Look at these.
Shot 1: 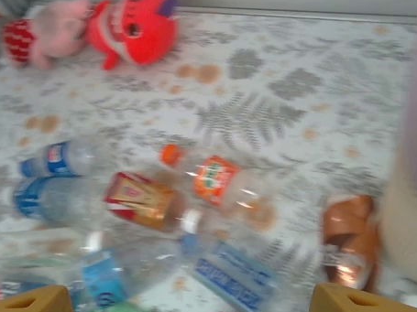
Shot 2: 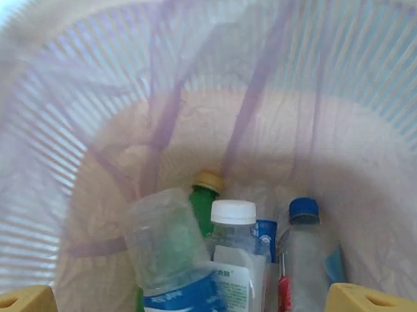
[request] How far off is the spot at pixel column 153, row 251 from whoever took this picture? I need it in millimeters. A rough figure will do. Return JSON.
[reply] {"answer_mm": 281}
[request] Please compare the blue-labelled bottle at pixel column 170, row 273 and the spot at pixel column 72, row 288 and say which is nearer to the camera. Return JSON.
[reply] {"answer": "spot at pixel column 72, row 288"}
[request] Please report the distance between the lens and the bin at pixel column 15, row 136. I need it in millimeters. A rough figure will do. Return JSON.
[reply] {"answer_mm": 175}
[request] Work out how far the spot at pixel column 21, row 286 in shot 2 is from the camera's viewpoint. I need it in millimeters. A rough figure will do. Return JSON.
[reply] {"answer_mm": 184}
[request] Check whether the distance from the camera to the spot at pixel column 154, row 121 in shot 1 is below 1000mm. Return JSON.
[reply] {"answer": true}
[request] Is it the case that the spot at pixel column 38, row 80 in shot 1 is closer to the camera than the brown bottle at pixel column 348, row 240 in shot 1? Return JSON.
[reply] {"answer": false}
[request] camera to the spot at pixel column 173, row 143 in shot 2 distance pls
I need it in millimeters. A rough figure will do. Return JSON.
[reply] {"answer_mm": 337}
